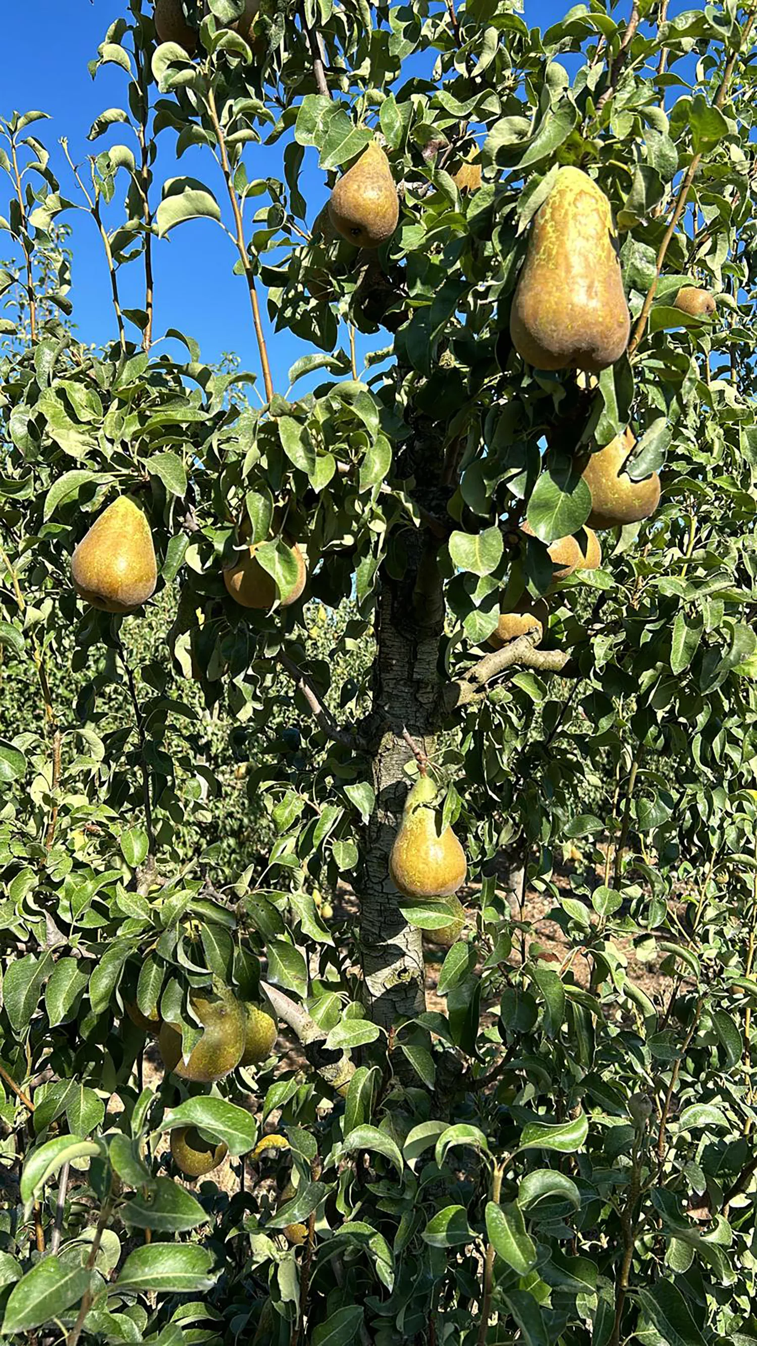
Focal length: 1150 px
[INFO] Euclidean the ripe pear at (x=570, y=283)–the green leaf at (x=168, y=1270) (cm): 71
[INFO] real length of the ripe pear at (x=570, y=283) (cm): 14
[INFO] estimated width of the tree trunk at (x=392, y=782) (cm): 7
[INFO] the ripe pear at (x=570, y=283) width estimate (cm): 7
